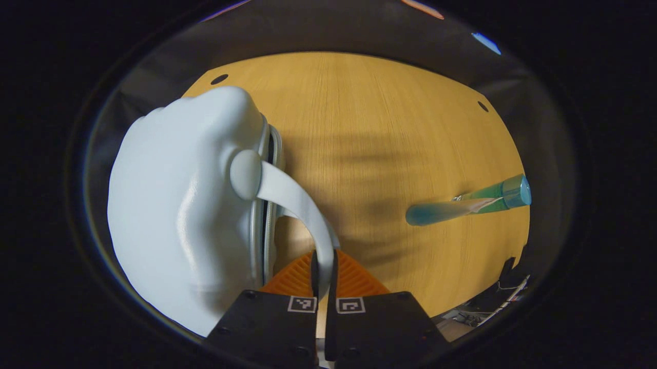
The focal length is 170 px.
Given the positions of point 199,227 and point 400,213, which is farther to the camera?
point 400,213

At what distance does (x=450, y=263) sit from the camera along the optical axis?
198mm

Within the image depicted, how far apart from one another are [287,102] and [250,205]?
0.244 metres

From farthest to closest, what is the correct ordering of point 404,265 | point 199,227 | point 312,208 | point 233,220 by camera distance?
point 404,265, point 312,208, point 233,220, point 199,227

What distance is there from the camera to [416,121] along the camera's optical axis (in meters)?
0.262

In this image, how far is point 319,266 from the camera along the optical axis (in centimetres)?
11.8

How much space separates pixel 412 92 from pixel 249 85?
37.8 cm

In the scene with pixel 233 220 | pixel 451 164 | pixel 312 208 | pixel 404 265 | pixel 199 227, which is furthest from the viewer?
pixel 451 164

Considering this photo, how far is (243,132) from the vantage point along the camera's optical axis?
0.099 m

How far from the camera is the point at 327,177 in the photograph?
224mm

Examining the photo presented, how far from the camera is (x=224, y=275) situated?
0.271 feet

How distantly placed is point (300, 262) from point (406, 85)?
0.447 meters

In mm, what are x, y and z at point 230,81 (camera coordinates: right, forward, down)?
(-255, 279, -313)

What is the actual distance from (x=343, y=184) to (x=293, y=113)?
0.542 feet

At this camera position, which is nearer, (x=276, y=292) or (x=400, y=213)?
(x=276, y=292)

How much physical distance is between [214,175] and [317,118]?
8.53 inches

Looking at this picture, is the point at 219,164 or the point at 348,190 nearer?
the point at 219,164

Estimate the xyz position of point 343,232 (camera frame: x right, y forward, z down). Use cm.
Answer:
(1.8, 20.5, 6.6)

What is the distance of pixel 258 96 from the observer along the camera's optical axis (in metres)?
0.263

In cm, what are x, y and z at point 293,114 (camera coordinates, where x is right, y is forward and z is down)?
(-6.1, 25.2, -14.4)

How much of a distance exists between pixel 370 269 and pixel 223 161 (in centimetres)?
22.0

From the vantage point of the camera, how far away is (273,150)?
13.9 cm

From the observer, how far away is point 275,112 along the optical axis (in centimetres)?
25.2
